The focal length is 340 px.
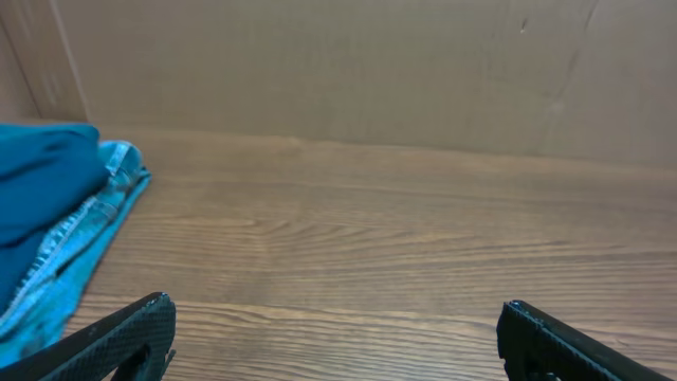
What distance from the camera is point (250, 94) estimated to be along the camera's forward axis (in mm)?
580

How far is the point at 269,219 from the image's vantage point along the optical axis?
0.402 metres

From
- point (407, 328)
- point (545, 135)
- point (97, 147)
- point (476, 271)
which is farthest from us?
point (545, 135)

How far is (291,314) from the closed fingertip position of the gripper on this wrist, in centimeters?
21.2

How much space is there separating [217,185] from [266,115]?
0.189m

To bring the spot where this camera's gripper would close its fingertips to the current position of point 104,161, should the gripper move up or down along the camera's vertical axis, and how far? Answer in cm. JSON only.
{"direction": "up", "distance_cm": 6.6}

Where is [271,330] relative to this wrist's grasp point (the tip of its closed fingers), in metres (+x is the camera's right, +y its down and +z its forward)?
(-0.054, 0.078, 0.180)

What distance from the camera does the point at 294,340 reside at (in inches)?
10.65

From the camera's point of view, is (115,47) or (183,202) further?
(115,47)

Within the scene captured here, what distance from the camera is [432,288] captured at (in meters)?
0.329

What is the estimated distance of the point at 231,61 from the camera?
55.4 centimetres

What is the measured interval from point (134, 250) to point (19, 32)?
0.471 metres

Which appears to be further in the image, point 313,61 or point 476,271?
point 313,61

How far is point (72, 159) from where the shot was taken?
0.333 m

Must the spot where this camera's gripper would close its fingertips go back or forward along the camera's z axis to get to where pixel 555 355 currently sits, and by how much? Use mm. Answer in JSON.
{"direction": "back", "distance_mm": 23}

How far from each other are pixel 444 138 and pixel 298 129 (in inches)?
10.28

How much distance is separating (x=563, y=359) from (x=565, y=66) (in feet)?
2.077

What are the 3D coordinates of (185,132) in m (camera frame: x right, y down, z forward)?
(-0.269, -0.102, 0.599)

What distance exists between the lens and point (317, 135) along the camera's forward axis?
2.019 feet

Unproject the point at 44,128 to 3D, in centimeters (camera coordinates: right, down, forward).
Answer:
(-30.7, -6.5, 35.4)

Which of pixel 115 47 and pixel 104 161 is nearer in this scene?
pixel 104 161

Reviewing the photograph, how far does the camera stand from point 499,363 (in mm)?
266

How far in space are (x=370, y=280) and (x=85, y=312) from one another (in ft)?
0.797

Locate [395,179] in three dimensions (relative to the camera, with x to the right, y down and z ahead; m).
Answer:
(0.082, -0.017, 0.511)

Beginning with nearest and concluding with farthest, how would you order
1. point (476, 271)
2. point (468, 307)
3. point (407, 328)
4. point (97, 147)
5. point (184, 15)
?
point (407, 328)
point (468, 307)
point (476, 271)
point (97, 147)
point (184, 15)

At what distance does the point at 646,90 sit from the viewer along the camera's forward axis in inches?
22.71

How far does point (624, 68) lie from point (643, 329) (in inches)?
18.05
